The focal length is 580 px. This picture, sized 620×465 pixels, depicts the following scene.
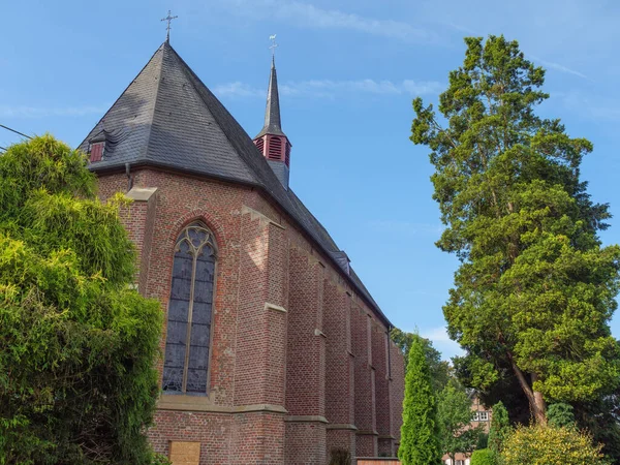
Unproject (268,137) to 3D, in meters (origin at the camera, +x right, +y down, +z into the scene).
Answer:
(-2.03, -4.58, 28.20)

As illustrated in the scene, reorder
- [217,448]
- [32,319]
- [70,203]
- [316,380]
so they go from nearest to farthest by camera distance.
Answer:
[32,319] → [70,203] → [217,448] → [316,380]

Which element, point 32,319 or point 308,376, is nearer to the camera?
point 32,319

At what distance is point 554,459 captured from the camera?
16.0m

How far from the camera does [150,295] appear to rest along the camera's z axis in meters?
13.2

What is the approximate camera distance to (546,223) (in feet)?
63.0

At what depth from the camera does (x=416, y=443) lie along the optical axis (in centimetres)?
1401

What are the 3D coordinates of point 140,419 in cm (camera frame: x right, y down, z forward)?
(-244, 267, 835)

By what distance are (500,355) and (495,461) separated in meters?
3.48

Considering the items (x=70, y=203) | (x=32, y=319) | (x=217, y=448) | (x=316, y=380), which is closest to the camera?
(x=32, y=319)

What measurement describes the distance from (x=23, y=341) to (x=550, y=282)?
15.5 m

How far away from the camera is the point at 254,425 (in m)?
12.6

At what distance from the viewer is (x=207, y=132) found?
53.8 feet

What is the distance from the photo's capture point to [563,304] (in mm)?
17828

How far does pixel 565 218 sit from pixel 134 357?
15.2 m

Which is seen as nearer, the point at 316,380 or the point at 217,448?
the point at 217,448

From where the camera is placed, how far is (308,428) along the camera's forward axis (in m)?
14.7

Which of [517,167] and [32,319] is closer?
[32,319]

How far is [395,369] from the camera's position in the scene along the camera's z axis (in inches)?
1115

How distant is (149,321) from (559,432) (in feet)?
42.8

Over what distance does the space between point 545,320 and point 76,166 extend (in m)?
14.2

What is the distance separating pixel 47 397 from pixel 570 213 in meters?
17.9

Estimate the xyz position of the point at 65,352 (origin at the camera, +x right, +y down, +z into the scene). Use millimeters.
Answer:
(-3088, 1521, 7359)
